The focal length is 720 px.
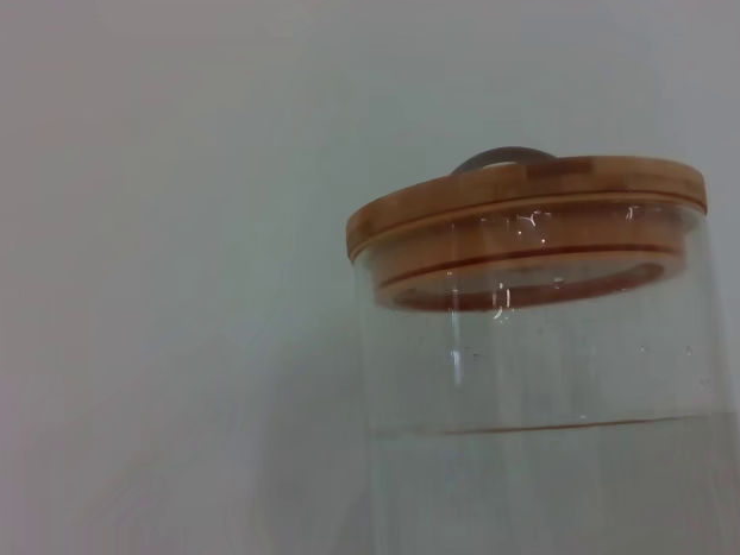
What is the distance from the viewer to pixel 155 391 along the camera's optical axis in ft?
1.26

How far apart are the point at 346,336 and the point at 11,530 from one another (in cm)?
19.4

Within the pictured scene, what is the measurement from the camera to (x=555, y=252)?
252 millimetres

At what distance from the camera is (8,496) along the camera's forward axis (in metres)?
0.36

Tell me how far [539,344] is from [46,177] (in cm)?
28.5

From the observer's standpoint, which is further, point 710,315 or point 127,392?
point 710,315

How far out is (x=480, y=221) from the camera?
0.25 meters

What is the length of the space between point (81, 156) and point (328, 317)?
167mm

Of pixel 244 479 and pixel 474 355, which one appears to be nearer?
pixel 474 355

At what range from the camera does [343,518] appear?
0.38 m

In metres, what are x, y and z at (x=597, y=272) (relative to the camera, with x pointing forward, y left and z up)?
(0.267, -0.083, 0.002)

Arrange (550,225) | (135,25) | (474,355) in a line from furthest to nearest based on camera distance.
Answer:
(135,25) > (474,355) > (550,225)

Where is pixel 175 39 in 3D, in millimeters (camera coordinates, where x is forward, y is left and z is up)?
(438, 116, 143)

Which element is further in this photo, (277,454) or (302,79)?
(302,79)

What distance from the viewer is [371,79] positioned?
0.45 metres

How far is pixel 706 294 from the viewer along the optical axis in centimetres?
47.7

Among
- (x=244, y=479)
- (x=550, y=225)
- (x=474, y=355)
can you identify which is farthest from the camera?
(x=244, y=479)

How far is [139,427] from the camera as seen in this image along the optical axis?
377 mm

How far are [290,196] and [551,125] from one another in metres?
0.17

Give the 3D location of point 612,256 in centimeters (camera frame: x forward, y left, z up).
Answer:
(25.5, -8.4, 0.7)

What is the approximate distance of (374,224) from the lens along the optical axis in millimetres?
282

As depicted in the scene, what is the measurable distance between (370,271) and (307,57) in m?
0.20

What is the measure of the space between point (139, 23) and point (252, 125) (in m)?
0.09
